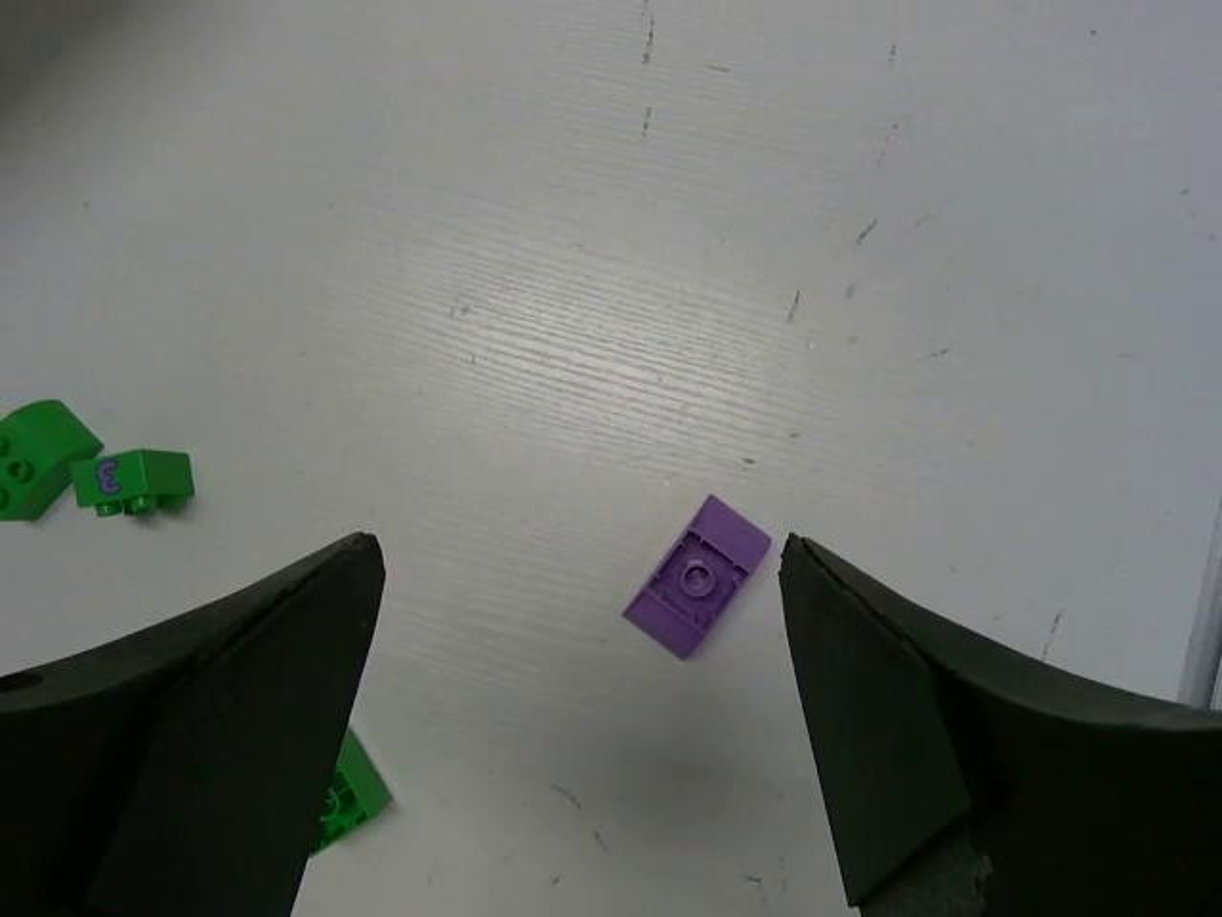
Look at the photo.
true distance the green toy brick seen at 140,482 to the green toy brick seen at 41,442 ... 0.061 m
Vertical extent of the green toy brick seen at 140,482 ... 0.031 m
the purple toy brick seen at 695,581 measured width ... 0.032 m
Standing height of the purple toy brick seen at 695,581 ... 0.020 m
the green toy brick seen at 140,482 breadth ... 0.026 m
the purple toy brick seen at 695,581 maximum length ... 0.060 m
